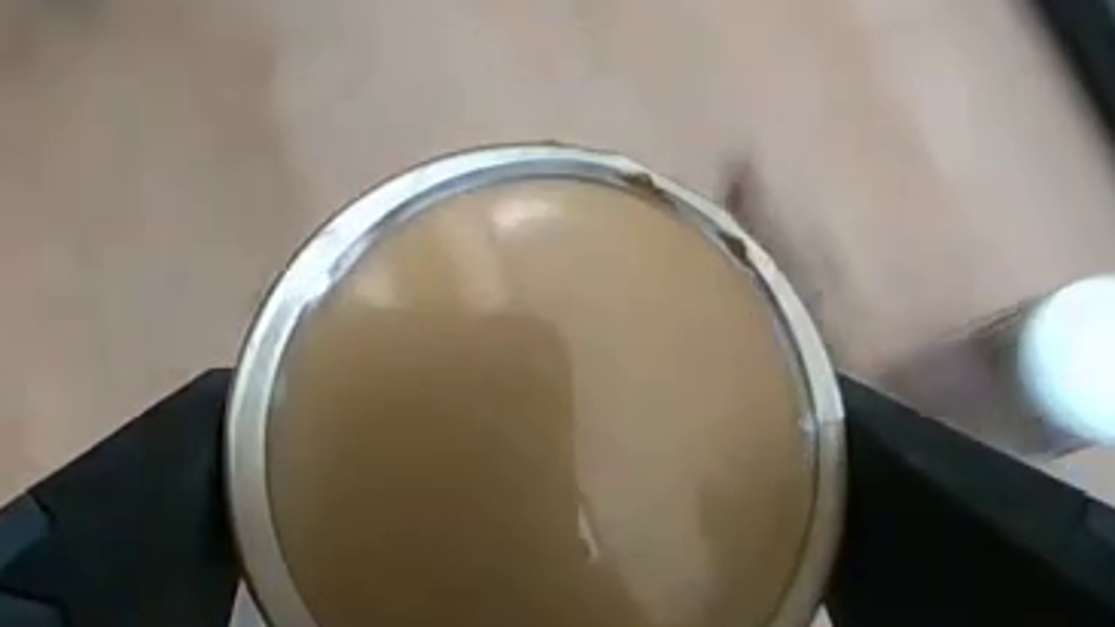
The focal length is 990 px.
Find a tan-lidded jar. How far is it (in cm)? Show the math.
Position in the image: (522, 445)
Edge pixels: (230, 464), (845, 464)
Apparent size = 845 - 230 = 615 px
Physical size ≈ 5.6 cm
Depth = focal length × physical size / apparent size = 990 × 5.6 / 615 = 9.0 cm
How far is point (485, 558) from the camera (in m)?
0.086
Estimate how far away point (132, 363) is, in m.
0.402
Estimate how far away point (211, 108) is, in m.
0.424
